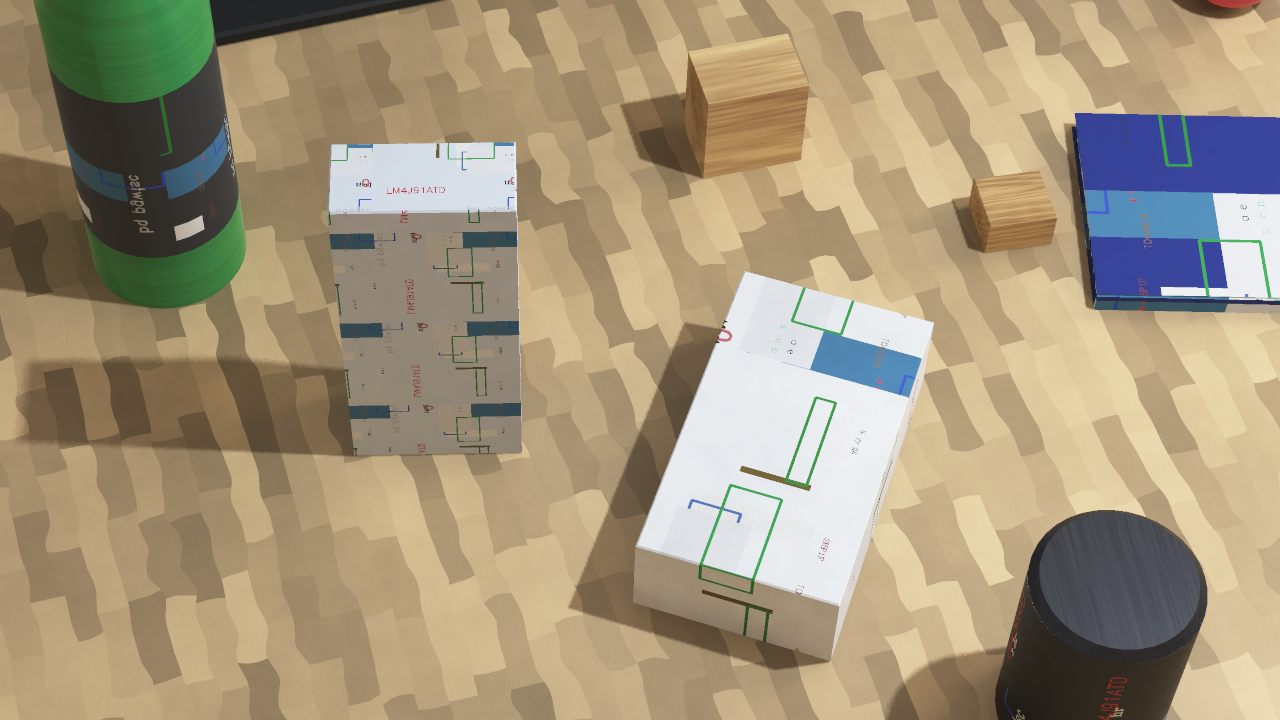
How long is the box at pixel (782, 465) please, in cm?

~17.1 centimeters

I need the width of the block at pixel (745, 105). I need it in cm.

~6.6 centimeters

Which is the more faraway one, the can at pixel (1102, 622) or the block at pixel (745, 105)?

The block

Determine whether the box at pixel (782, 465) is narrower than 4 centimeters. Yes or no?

No

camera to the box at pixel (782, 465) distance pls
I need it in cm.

~117.2 centimeters

